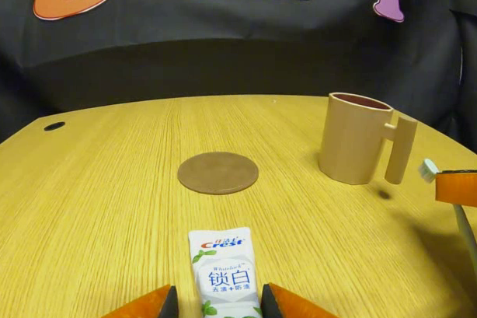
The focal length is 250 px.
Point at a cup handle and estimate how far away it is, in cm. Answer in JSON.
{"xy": [400, 149], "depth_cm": 19.7}
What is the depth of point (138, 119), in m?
0.470
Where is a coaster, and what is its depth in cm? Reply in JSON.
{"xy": [217, 172], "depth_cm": 28.5}
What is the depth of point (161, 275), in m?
0.168
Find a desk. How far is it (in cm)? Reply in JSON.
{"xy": [54, 232], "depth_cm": 19.8}
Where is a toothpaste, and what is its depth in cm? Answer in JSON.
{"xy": [229, 314], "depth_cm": 12.6}
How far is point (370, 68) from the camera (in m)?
0.585
